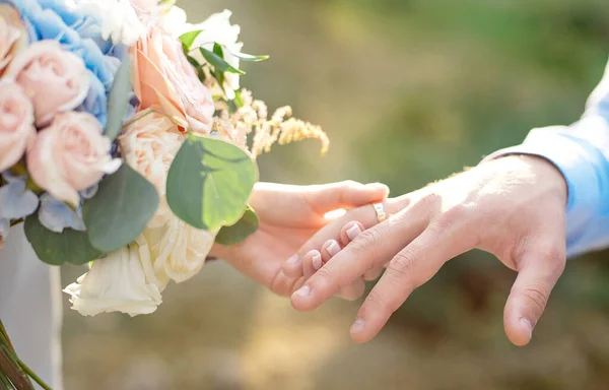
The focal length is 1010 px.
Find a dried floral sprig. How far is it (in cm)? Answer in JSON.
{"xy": [265, 126], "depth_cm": 68.4}
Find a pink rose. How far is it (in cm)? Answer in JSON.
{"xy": [171, 81], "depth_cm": 59.0}
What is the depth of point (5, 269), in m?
0.732
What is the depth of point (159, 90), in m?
0.586
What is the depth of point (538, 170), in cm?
75.5
